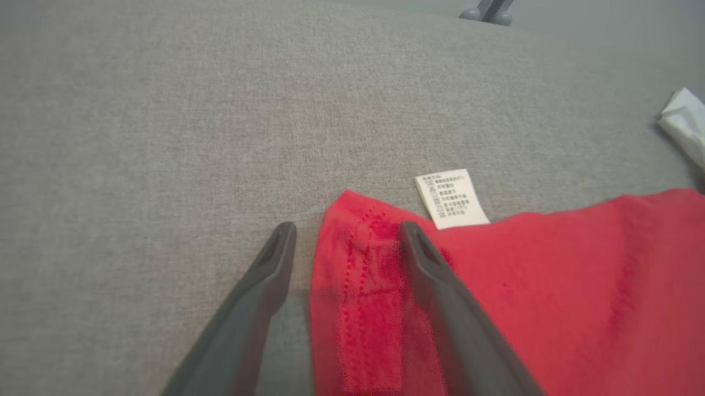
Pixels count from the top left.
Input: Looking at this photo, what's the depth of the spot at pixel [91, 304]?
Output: Its depth is about 7.5 centimeters.
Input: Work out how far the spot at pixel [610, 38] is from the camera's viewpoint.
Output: Its depth is about 57.8 centimeters.
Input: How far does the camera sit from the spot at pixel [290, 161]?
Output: 11.0 centimeters.
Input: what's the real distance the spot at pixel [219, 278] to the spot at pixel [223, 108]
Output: Just about 7.4 centimeters.
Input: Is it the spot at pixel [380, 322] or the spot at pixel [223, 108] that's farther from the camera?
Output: Looks like the spot at pixel [223, 108].
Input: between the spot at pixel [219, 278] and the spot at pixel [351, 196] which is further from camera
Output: The spot at pixel [351, 196] sits farther back.
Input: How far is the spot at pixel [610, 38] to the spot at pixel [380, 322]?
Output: That's roughly 87.8 centimeters.
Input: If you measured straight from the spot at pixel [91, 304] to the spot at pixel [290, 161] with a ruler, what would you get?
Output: It comes to 7.8 centimeters.
